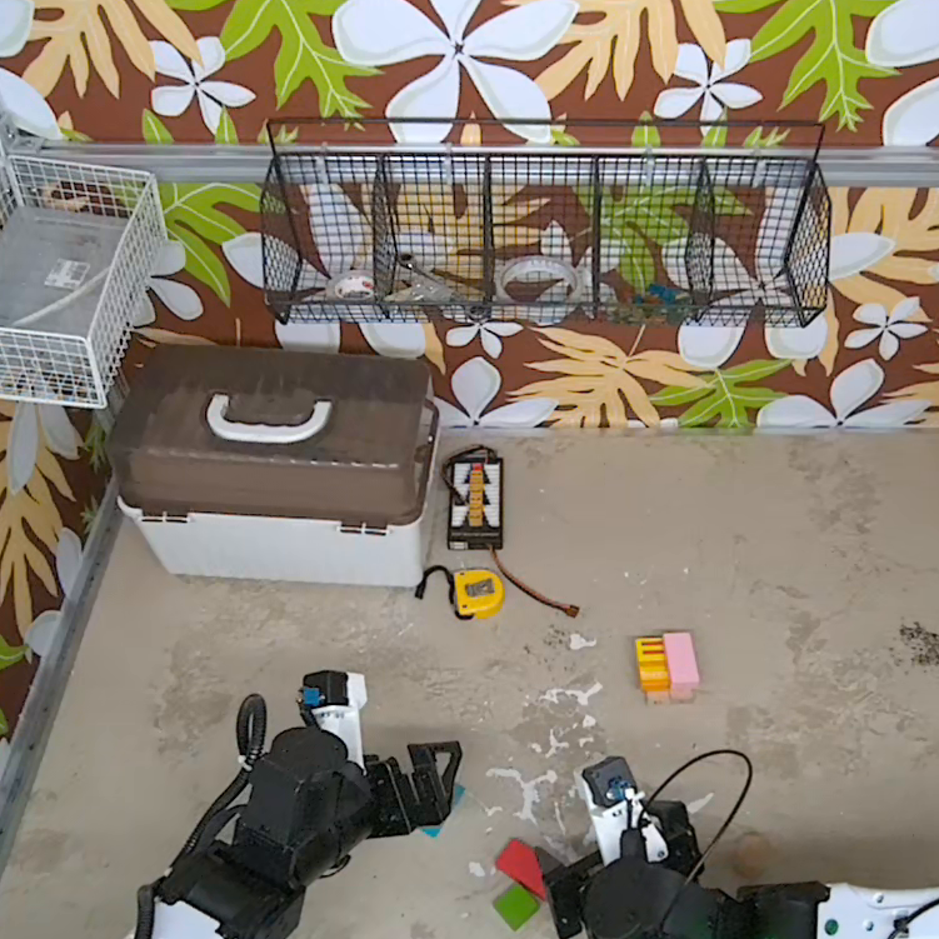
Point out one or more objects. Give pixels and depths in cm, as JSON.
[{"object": "black orange battery charger", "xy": [474, 495], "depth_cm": 114.2}, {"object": "brown lid tool box", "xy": [276, 497], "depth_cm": 97.3}, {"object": "yellow tape measure", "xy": [480, 594], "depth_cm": 104.4}, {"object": "red black cable", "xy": [568, 608], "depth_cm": 105.1}]
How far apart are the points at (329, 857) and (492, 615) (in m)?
0.396
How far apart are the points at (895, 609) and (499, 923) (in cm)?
56.9
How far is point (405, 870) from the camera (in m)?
0.870
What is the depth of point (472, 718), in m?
0.971
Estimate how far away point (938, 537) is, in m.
1.132
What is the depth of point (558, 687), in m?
0.994
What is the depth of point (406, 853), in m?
0.884
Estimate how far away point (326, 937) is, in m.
0.833
